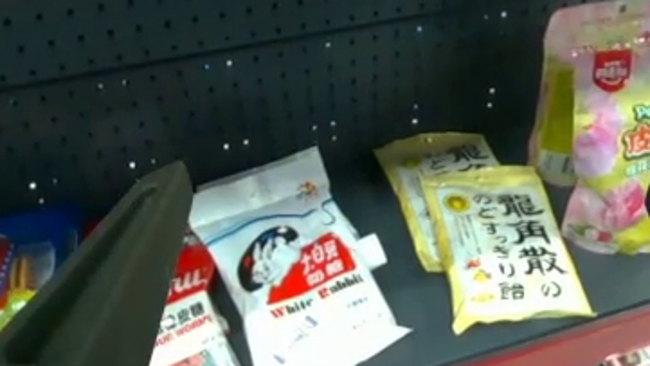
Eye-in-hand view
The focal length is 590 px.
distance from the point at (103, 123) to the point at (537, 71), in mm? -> Close to 481mm.
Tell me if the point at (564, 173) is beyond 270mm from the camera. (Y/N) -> Y
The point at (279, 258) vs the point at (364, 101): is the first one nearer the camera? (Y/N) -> Y
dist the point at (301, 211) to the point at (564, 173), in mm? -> Best guess: 286mm.
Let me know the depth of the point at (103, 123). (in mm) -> It's roughly 603mm from the lens.
